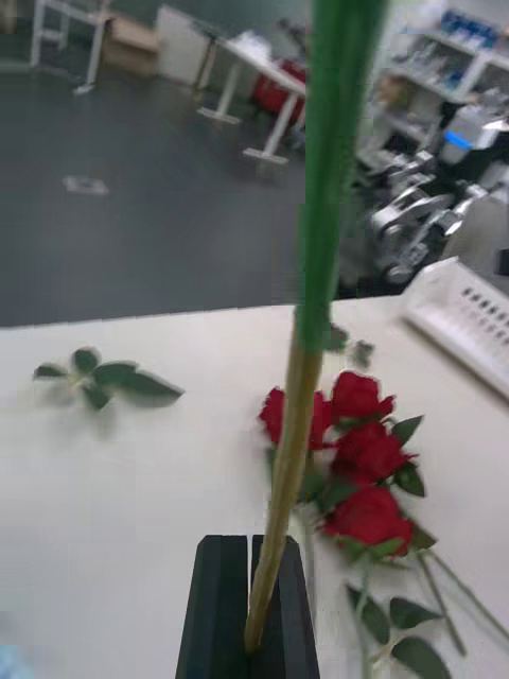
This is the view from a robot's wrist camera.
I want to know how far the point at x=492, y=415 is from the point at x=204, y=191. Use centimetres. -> 275.1 cm
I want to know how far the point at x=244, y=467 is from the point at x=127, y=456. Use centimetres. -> 12.2 cm
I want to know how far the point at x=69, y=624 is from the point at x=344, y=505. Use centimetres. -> 24.4 cm
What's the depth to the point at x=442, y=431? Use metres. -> 0.650 m
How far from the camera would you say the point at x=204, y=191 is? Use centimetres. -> 308.1 cm
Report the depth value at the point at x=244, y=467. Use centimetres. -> 44.2 cm
